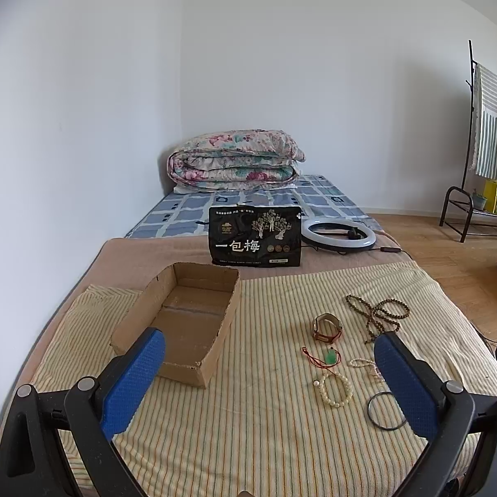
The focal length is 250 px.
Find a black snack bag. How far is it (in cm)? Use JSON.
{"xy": [256, 236], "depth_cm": 63.6}
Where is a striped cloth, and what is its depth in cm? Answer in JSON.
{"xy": [250, 452], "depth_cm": 25.8}
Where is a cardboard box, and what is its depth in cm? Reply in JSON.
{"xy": [180, 317], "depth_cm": 47.6}
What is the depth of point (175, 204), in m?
1.18
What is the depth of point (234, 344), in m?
0.42
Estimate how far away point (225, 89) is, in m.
1.46
